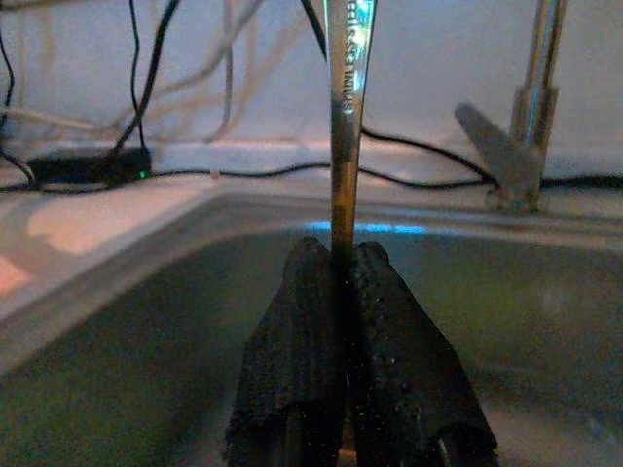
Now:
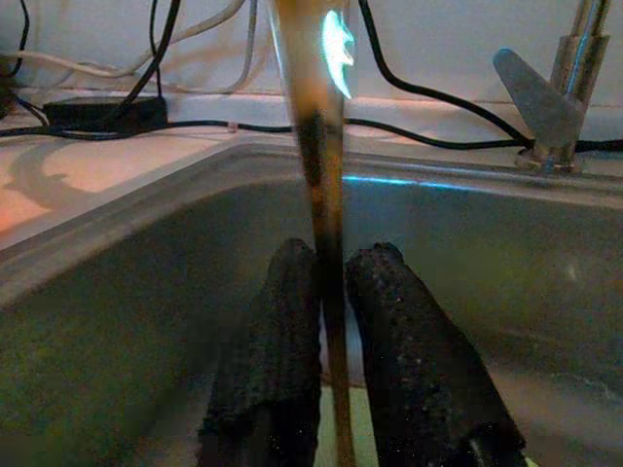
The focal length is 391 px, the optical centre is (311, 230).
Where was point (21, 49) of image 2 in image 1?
[6, 105]
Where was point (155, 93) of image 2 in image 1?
[138, 145]
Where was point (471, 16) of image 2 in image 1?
[435, 66]
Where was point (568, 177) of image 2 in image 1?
[535, 217]
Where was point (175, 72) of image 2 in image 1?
[158, 123]
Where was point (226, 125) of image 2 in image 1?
[208, 172]
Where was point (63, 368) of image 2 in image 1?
[50, 441]
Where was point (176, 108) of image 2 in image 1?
[160, 157]
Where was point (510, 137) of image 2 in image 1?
[478, 176]
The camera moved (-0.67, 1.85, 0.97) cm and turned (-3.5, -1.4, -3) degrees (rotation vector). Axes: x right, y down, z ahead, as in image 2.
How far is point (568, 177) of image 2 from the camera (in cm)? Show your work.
Match in image 1: (535, 217)
Lens distortion: small
Corrected for the turn = (535, 217) rotated by (3.5, 1.4, 3) degrees = (550, 205)
Disparity in y = 205 - 177 = 28 px
Pixels from centre = 205 - 230 = -25 px
Depth = (focal length * move down - pixels from centre * move ahead) / disparity = (391 * 1.85 - (-25) * 0.97) / 28 = (723.35 - (-24.25)) / 28 = 747.6 / 28 = 26.7 cm
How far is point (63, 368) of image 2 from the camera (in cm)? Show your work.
Match in image 1: (50, 441)
Lens distortion: small
Corrected for the turn = (50, 441) rotated by (3.5, 1.4, 3) degrees = (61, 395)
Disparity in y = 395 - 368 = 27 px
Pixels from centre = 395 - 230 = 165 px
Depth = (focal length * move down - pixels from centre * move ahead) / disparity = (391 * 1.85 - 165 * 0.97) / 27 = (723.35 - 160.05) / 27 = 563.3 / 27 = 20.9 cm
